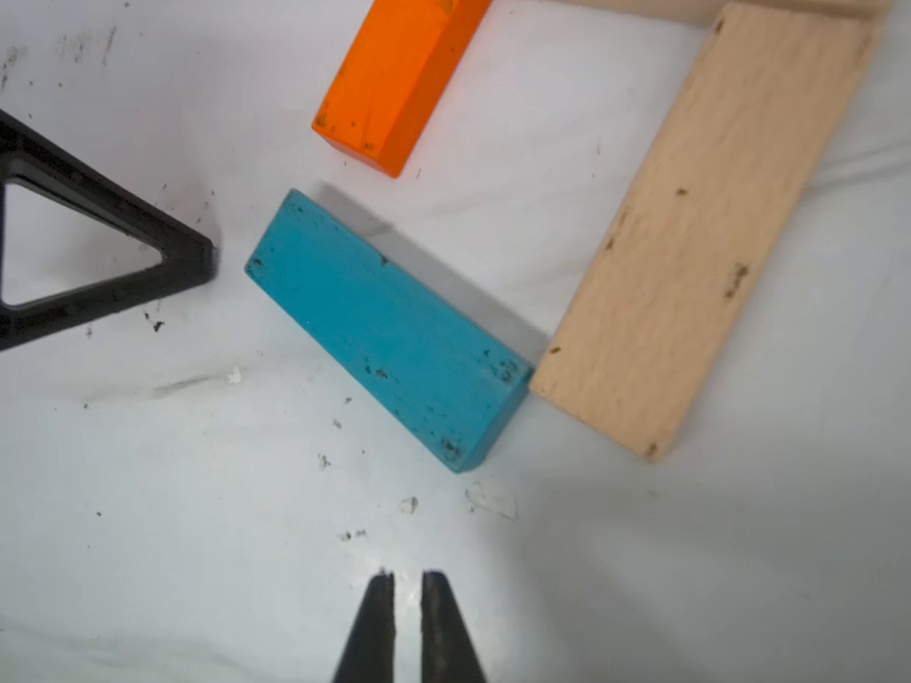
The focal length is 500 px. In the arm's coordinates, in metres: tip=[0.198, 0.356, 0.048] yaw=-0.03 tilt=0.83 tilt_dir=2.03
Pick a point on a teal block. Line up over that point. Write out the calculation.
Teal block: at (385, 327)
Going straight down, the gripper lands at: (468, 570)
Offset right in the image ≈ -0.015 m
Offset up in the image ≈ 0.057 m
Image right, in the arm's axes = (cos(yaw), sin(yaw)) = (cos(-0.03), sin(-0.03)) = (1.000, -0.030)
Image up, in the arm's axes = (-sin(yaw), cos(yaw)) = (0.030, 1.000)
Move = offset right × image right + offset up × image up = -0.015 × (1.000, -0.030) + 0.057 × (0.030, 1.000) = (-0.013, 0.057) m
New position = tip + move = (0.198, 0.356) + (-0.013, 0.057) = (0.185, 0.413) m
Distance to move = √((-0.013)² + 0.057²) = 0.058 m
Already lined up (within 0.02 m)? 0.058 ≥ 0.02, so no
